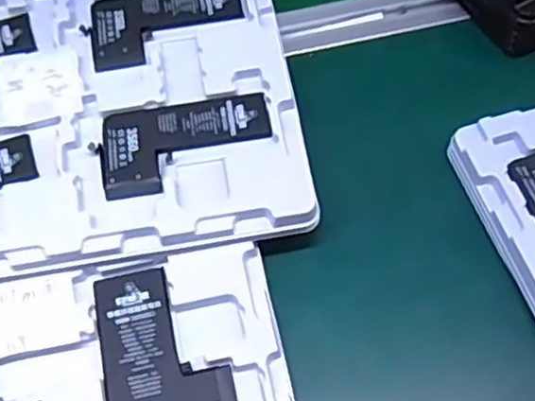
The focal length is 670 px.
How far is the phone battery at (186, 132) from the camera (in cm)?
39.3
